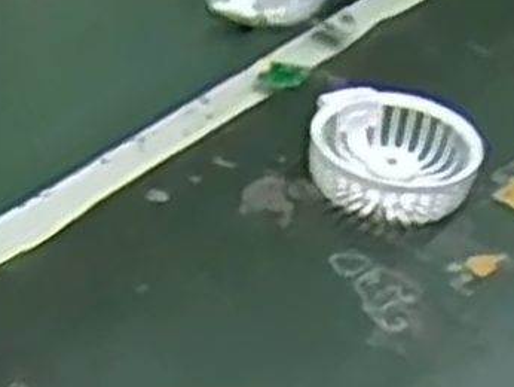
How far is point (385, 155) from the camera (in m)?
0.637
